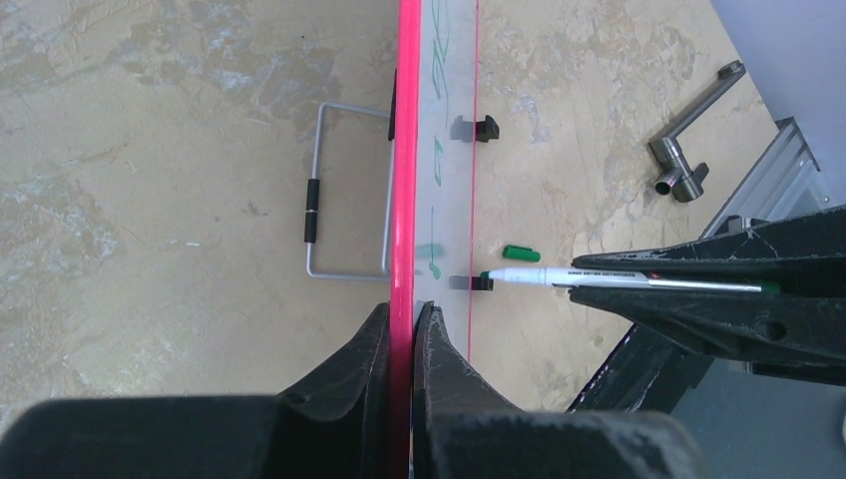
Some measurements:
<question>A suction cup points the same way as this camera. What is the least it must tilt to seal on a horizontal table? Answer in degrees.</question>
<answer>21</answer>
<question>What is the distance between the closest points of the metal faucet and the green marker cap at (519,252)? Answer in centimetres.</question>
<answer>18.2</answer>
